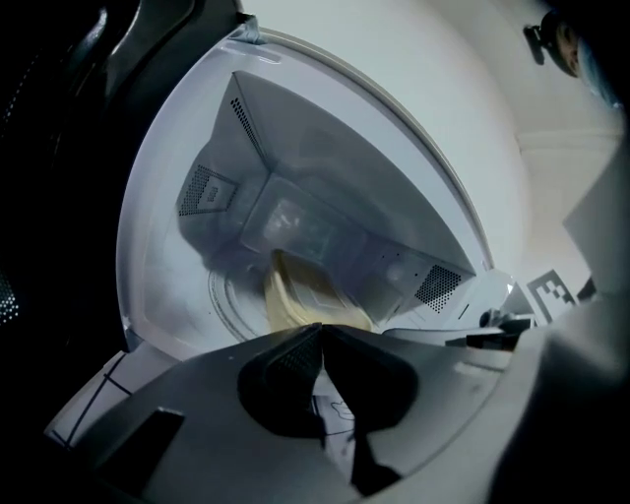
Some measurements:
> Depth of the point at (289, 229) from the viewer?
340 millimeters
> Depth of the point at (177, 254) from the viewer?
122 millimeters
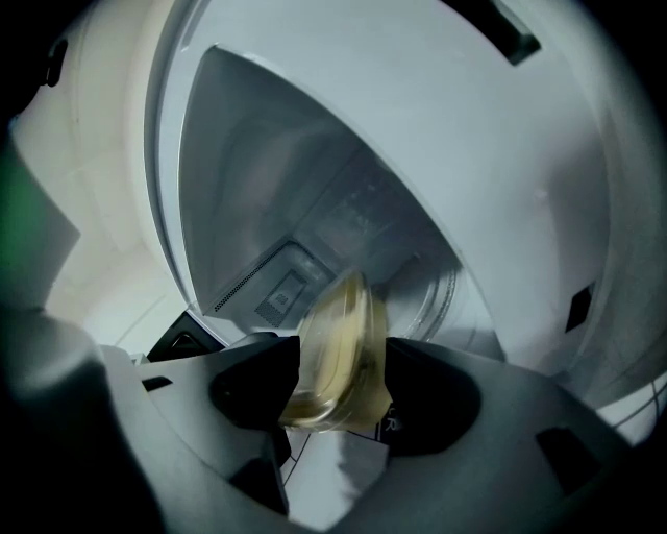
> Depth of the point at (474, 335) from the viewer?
82 millimeters
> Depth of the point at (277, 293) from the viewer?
318 millimeters
